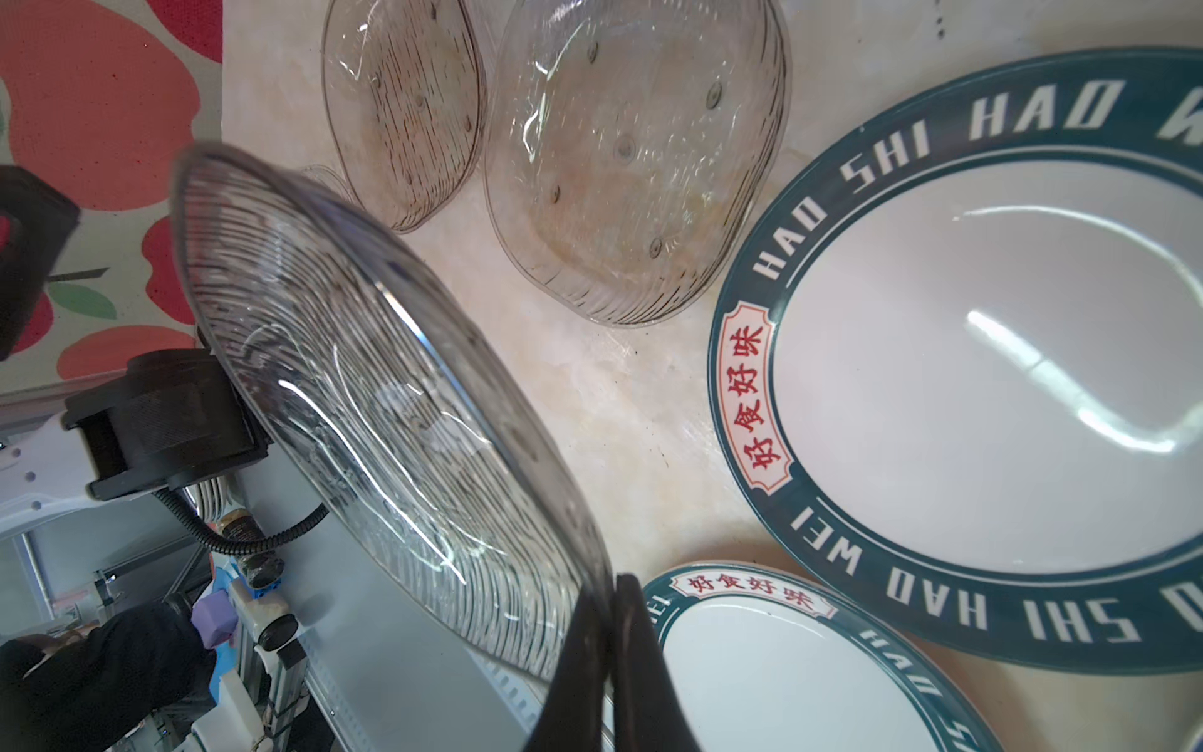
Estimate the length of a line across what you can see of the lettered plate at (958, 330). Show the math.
Real span ≈ 18.2 cm
Edge pixels: (955, 81), (955, 647)
Apparent span = 647 - 81 = 566 px
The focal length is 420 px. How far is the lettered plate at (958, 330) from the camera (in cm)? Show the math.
Distance = focal length · real span / apparent span = 420 · 18.2 / 566 = 13.5 cm
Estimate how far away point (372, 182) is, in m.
0.310
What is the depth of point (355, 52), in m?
0.289
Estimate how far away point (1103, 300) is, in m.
0.129
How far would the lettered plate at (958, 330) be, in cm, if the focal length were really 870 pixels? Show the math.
Distance = focal length · real span / apparent span = 870 · 18.2 / 566 = 28.0 cm
